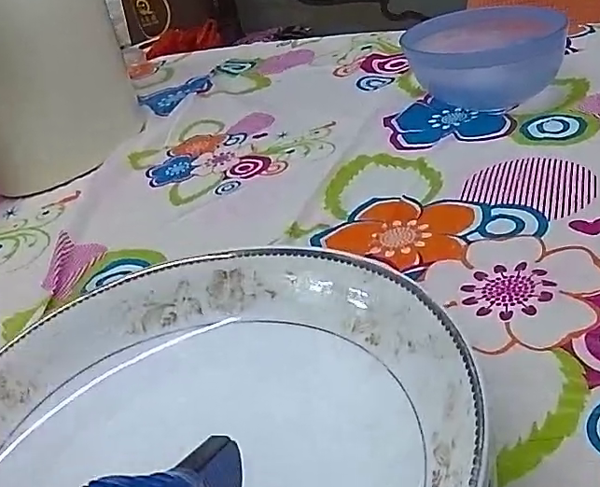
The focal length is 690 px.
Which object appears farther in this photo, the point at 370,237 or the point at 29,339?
the point at 370,237

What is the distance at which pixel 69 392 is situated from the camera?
23.3 cm

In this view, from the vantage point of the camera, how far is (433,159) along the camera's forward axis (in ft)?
1.17

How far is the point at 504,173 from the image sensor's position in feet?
1.08

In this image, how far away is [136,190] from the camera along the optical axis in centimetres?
43.5

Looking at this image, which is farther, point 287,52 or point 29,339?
point 287,52

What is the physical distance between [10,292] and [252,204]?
0.471 ft

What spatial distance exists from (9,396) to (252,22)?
5.756ft

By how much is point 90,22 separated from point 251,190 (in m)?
0.20

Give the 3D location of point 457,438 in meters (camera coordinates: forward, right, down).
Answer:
(0.144, 0.033, 0.042)

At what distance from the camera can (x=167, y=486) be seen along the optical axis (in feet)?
0.35

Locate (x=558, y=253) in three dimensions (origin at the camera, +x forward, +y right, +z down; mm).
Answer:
(260, 101, 3)

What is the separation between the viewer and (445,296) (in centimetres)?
25.8

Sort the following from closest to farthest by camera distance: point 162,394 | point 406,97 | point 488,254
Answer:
1. point 162,394
2. point 488,254
3. point 406,97

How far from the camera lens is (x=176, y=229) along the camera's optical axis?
36.9 cm

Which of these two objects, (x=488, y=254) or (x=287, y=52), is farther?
(x=287, y=52)

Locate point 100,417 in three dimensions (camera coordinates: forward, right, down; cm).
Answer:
(22.4, -6.9, 5.7)

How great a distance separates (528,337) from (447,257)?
63 mm

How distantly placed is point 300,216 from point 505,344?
5.59 inches

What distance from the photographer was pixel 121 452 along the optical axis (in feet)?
0.65

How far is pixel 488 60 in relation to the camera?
0.35 m

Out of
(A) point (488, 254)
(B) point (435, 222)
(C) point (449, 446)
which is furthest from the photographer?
(B) point (435, 222)

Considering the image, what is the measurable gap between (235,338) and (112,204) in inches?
8.76
